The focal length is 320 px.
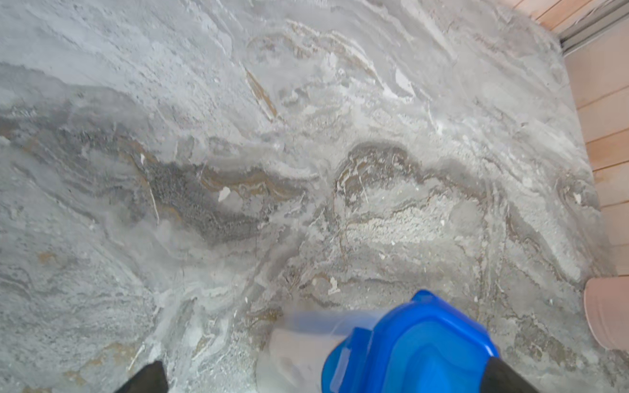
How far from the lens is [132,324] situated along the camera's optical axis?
210mm

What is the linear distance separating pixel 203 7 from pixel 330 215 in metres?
0.21

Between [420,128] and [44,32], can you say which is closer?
[44,32]

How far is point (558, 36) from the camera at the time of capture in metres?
0.63

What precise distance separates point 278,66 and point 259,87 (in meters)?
0.03

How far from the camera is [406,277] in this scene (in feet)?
1.02

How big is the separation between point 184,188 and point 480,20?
0.49 metres

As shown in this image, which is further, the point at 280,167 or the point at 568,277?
the point at 568,277

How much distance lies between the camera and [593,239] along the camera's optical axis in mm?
475

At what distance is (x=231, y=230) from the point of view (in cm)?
25.0

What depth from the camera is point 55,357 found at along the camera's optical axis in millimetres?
191

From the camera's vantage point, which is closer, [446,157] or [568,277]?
[446,157]

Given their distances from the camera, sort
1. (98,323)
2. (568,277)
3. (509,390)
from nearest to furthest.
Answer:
(509,390) < (98,323) < (568,277)

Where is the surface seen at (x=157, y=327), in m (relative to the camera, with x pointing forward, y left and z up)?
(0.215, 0.104, -0.081)

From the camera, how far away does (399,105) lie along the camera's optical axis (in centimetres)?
36.1

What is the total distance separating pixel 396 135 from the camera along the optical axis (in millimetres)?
348

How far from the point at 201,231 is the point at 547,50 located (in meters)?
0.65

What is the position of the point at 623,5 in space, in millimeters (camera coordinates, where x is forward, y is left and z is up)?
(546, -542, 314)

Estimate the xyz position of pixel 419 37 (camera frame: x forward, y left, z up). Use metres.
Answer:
(0.405, -0.134, 0.190)

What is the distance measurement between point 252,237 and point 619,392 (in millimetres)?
524

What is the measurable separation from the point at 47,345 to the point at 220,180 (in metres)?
0.14

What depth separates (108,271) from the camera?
0.693ft

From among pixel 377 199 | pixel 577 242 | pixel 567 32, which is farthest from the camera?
pixel 567 32
